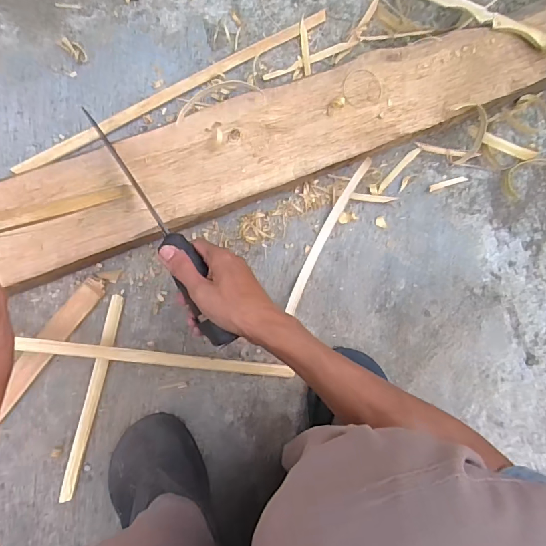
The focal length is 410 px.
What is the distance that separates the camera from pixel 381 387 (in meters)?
0.356

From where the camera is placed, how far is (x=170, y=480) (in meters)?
0.465

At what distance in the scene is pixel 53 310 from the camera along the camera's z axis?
1.653 ft

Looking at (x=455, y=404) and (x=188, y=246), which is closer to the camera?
(x=188, y=246)

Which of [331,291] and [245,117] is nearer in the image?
[245,117]

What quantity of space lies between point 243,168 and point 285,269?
0.143 metres

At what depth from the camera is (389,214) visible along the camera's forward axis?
0.573 metres

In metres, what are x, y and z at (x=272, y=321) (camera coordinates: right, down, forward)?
(-0.001, 0.045, 0.379)

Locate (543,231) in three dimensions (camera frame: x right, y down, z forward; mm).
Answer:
(406, -62, 610)

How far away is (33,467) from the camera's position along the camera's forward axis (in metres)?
0.489

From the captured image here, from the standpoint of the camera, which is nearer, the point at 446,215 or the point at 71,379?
the point at 71,379

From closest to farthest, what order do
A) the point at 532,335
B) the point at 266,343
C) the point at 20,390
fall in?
the point at 266,343 < the point at 20,390 < the point at 532,335

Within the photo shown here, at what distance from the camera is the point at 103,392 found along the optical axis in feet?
1.657

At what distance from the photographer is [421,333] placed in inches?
22.54

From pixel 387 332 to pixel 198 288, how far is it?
29.5 centimetres

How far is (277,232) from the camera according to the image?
1.791 feet

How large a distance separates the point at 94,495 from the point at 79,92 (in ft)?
1.652

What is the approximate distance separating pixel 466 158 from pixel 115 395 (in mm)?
578

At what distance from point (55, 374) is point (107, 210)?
0.698 feet

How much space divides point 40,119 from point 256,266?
0.329 meters

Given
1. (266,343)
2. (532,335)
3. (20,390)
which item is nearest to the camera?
(266,343)

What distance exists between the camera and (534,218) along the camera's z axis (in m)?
0.607

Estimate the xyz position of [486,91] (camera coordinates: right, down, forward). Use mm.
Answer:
(284, -242, 540)
